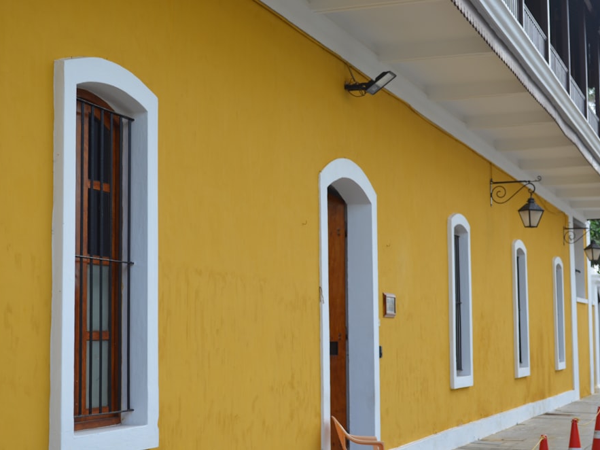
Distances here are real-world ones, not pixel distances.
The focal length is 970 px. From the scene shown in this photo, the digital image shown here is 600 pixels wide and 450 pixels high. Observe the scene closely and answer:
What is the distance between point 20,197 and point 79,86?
3.01 ft

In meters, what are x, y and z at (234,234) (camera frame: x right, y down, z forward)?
(-0.47, 0.07, 6.96)

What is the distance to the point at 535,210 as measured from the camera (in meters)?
14.5

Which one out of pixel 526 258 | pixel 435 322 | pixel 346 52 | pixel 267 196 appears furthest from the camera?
pixel 526 258

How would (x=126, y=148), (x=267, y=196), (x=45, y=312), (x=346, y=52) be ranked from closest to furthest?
(x=45, y=312) → (x=126, y=148) → (x=267, y=196) → (x=346, y=52)

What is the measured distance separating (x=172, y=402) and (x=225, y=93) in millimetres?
2229

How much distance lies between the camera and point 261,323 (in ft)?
24.1

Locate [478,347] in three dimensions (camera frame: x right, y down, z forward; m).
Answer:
(2.49, 1.70, 13.53)

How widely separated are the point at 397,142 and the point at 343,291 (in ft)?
6.22

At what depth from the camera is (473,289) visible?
13.5m

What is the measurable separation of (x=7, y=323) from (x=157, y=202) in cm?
153

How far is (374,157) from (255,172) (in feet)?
8.96

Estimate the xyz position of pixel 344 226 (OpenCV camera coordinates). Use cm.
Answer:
(44, 2, 963)

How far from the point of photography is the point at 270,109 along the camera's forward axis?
25.0 ft

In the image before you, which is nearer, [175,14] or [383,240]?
[175,14]

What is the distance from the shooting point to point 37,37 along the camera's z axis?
502cm

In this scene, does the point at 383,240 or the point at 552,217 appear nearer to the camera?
the point at 383,240

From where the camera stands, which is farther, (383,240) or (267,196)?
(383,240)

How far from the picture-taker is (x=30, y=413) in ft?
15.9

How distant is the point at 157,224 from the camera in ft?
19.6

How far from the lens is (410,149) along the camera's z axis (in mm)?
10941

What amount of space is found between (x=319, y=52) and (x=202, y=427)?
12.0 feet

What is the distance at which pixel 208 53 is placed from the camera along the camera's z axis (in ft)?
22.0
